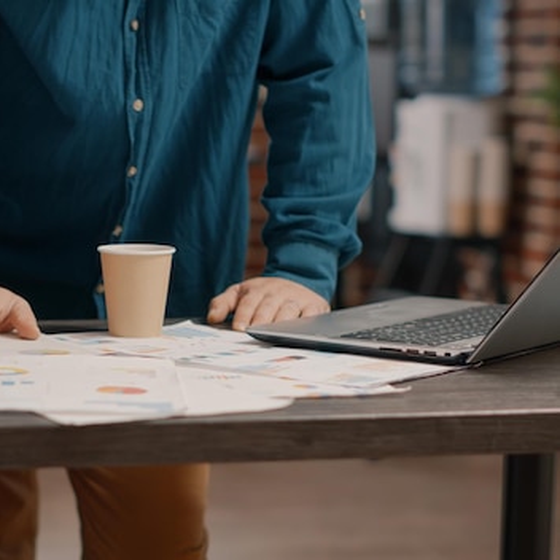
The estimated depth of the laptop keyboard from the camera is 6.2 ft.
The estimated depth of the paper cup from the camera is 6.2 ft.
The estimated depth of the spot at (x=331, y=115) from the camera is 7.3 ft.
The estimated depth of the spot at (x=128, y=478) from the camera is 7.1 ft.
